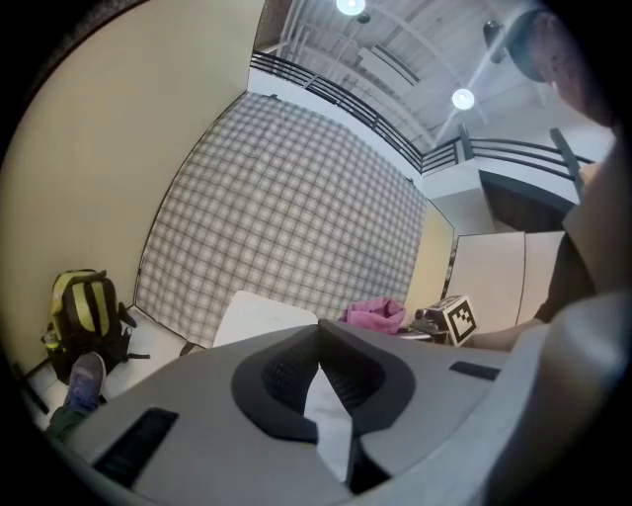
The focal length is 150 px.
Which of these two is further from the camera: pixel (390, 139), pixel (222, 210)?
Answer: pixel (390, 139)
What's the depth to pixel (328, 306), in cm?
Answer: roughly 90.9 centimetres
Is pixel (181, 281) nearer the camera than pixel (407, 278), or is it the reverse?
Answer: pixel (181, 281)
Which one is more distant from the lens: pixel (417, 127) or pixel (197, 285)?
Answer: pixel (417, 127)
